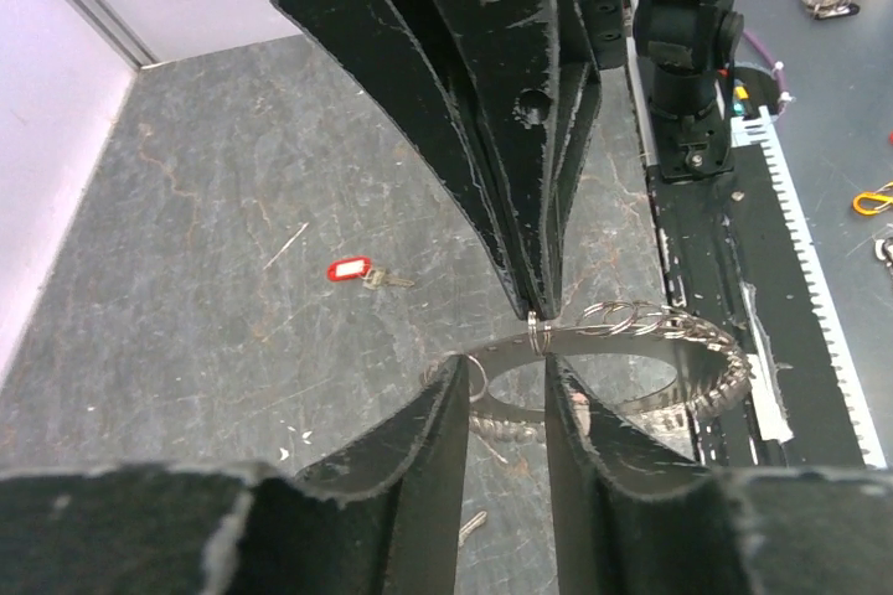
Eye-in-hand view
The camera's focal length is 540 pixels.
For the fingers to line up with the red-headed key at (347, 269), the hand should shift 16.5 centimetres to the left.
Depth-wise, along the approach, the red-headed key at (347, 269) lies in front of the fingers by 29.5 centimetres.
